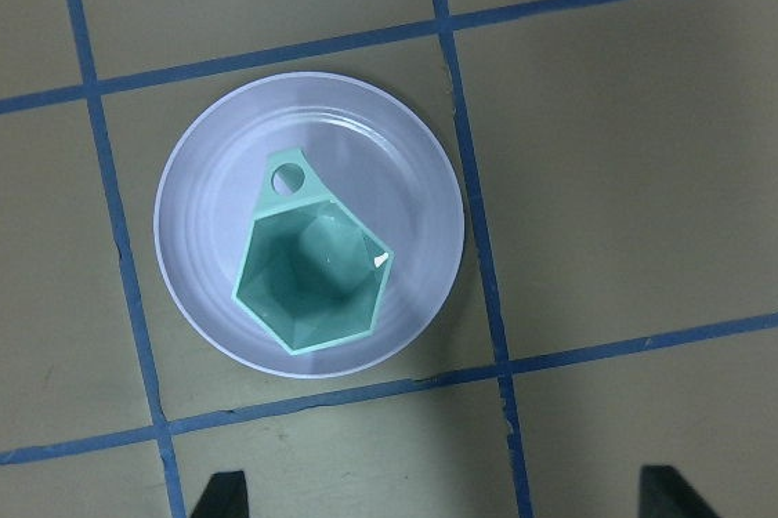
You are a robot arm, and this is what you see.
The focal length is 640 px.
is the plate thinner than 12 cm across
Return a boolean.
False

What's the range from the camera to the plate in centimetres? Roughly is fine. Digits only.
43

